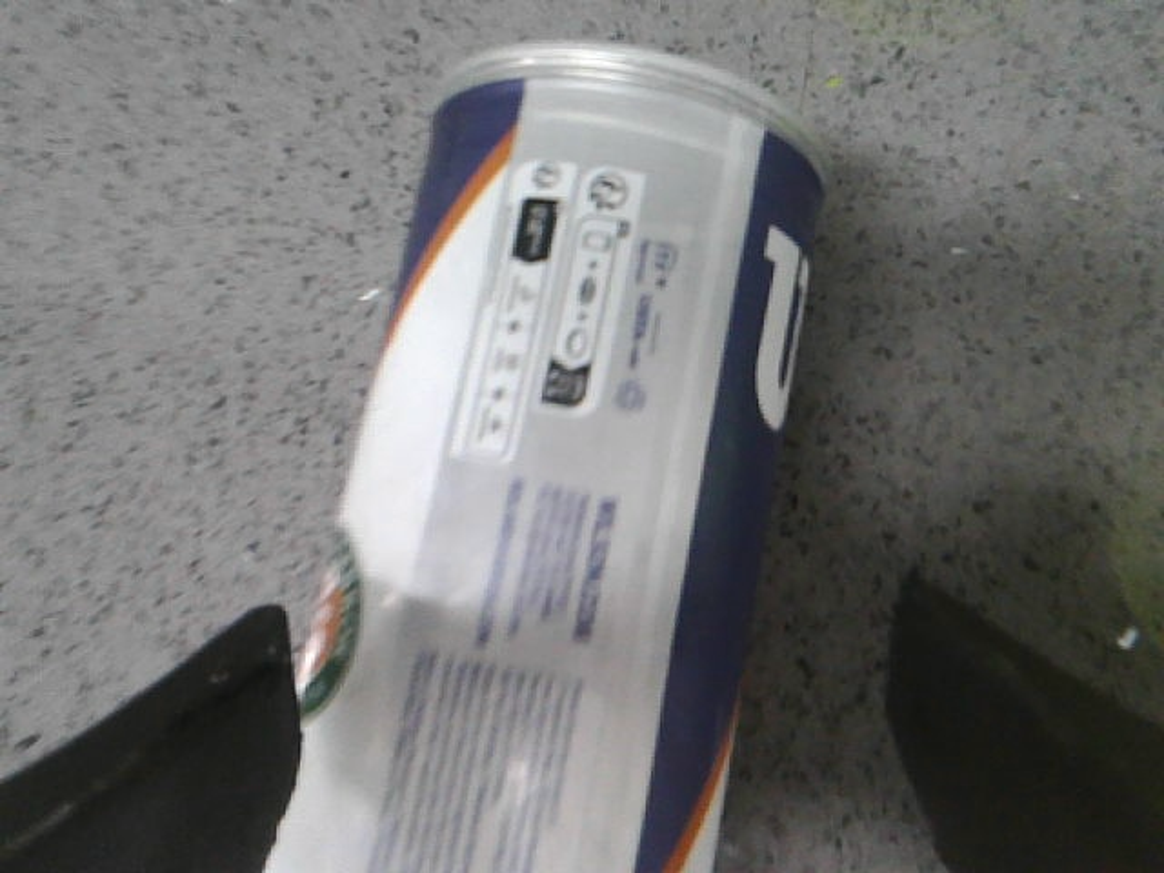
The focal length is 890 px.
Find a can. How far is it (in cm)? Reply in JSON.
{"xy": [522, 664], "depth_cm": 12.7}
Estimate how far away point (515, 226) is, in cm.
13.9
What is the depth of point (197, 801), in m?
0.088
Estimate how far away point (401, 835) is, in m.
0.125
